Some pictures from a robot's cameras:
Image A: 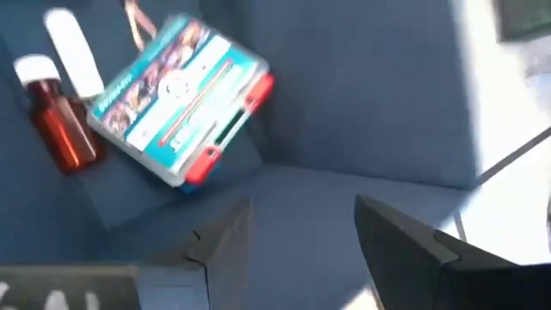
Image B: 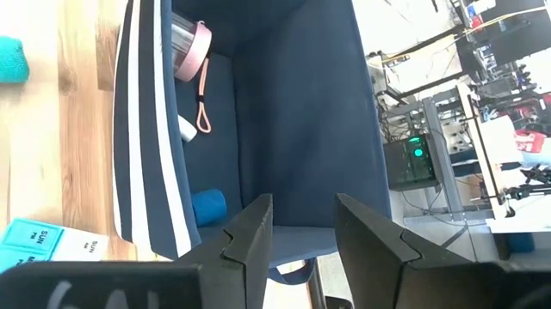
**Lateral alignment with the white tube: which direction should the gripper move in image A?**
left

